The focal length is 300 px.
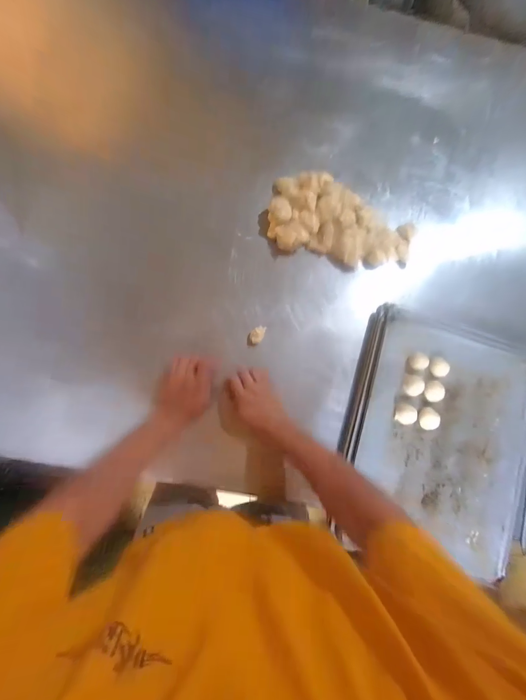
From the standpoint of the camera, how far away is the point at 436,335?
63.2 centimetres

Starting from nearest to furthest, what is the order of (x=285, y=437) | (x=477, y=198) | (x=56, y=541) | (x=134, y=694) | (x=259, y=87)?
(x=134, y=694) < (x=56, y=541) < (x=285, y=437) < (x=259, y=87) < (x=477, y=198)

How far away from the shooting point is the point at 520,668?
0.191 m

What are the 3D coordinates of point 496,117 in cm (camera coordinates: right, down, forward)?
(62.1, -61.9, 79.6)

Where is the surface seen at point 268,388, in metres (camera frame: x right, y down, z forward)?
(0.009, 0.070, 0.545)

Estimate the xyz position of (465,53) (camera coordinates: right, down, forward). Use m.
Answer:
(0.516, -0.754, 0.761)

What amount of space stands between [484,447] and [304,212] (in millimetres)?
603

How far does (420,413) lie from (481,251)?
450 mm

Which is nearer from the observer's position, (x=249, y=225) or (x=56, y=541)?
(x=56, y=541)

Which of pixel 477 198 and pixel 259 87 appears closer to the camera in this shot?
pixel 259 87

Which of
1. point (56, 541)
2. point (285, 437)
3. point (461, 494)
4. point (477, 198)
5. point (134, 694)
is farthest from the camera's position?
point (477, 198)

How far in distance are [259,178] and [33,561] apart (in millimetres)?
718

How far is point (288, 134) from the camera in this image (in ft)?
2.226

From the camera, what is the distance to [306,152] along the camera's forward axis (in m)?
0.688

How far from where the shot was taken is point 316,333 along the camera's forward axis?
659 millimetres

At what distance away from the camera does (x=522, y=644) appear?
21.0 centimetres

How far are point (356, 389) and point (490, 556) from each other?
1.316 feet

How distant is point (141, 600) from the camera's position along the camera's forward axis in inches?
10.62

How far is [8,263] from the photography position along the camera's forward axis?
62.5 cm

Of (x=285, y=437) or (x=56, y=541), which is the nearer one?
(x=56, y=541)

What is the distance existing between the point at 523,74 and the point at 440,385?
87.9 cm

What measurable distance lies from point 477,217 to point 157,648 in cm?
93.8

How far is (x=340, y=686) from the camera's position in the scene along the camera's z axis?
18.9 cm
